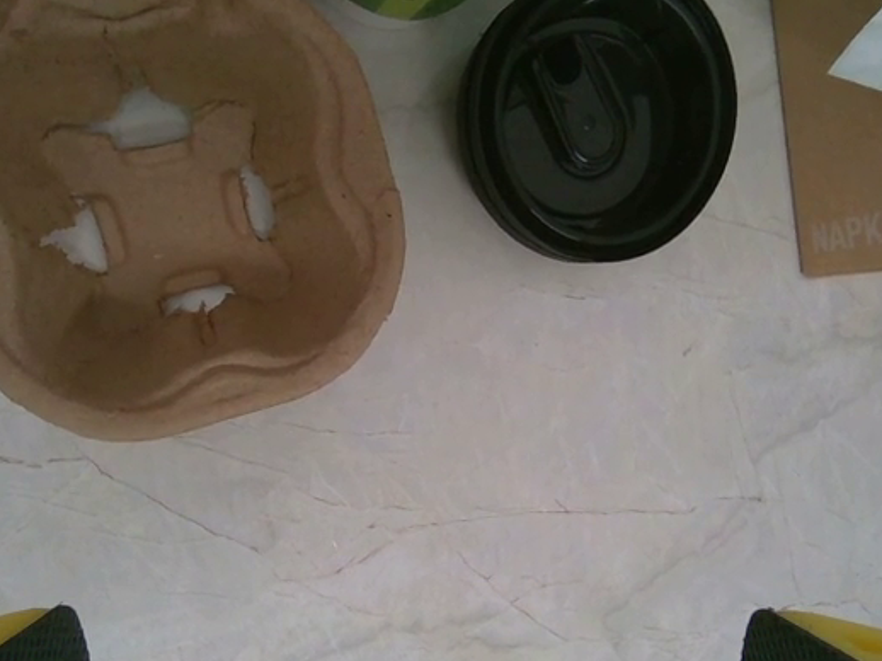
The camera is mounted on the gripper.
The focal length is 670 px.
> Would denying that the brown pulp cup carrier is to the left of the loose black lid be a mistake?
yes
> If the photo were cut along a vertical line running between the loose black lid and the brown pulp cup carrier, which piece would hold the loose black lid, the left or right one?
right
